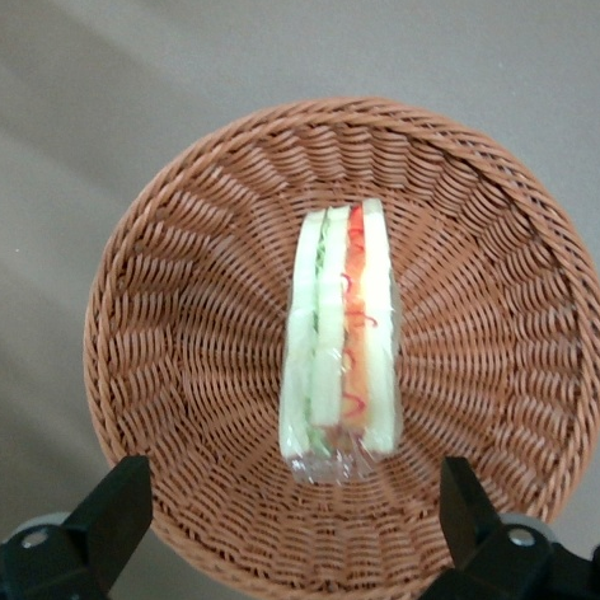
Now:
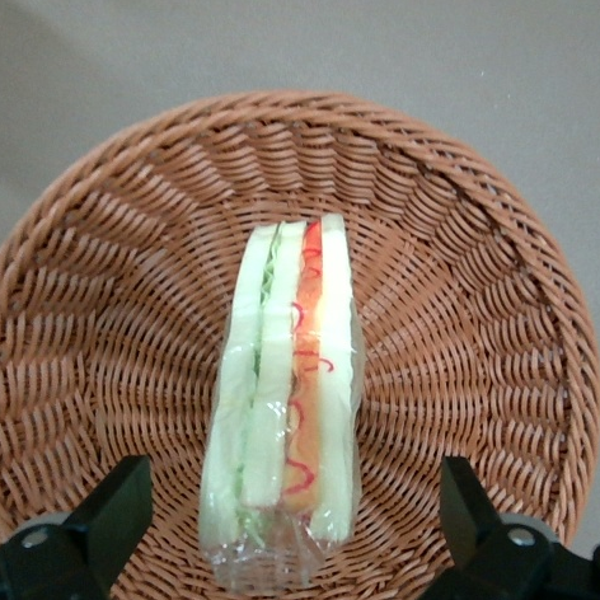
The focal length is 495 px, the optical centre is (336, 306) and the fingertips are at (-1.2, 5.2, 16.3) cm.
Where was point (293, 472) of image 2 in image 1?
[349, 402]
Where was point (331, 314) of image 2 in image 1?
[373, 281]
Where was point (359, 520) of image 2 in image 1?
[403, 456]
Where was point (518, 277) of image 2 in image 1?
[533, 245]
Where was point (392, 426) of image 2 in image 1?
[429, 378]
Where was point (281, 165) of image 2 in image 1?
[327, 160]
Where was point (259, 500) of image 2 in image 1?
[325, 421]
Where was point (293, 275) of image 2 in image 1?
[341, 251]
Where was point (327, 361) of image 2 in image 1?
[371, 318]
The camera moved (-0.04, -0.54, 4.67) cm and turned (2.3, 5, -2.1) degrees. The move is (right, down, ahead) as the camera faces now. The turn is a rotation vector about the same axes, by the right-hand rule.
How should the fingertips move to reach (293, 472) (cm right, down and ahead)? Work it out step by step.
In image 1: (349, 402)
Lens distortion: small
Corrected for the turn = (349, 402) rotated by (-2.3, -5, 2.1) degrees = (302, 423)
Parallax in y = 423 - 472 = -49 px
Pixels from centre = 423 - 306 = 117 px
Depth = (focal length * move down - pixels from centre * move ahead) / parallax = (495 * (-0.54) - 117 * 4.67) / (-49) = (-267.3 - 546.39) / (-49) = -813.69 / (-49) = 16.6 cm
Right of the camera = (x - centre x) * depth / focal length = (293 - 336) * 16.6 / 495 = -1.4 cm
Down from the camera = (y - centre y) * depth / focal length = (472 - 306) * 16.6 / 495 = 5.6 cm
From the fingertips = (right, down, depth) - fingertips = (-1.4, 5.6, 16.6) - (-1.2, 5.2, 16.3) = (-0.2, 0.4, 0.3) cm
Between the fingers? yes
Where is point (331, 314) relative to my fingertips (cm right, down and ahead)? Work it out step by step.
In image 1: (373, 281)
Lens distortion: small, but there's too little parallax to triangulate reliably
Estimated depth: about 20.0 cm
Right of the camera = (x - centre x) * depth / focal length = (331 - 336) * 20.0 / 495 = -0.2 cm
Down from the camera = (y - centre y) * depth / focal length = (314 - 306) * 20.0 / 495 = 0.3 cm
From the fingertips = (right, down, depth) - fingertips = (-0.2, 0.3, 20.0) - (-1.2, 5.2, 16.3) = (1.0, -4.9, 3.7) cm
Between the fingers? no
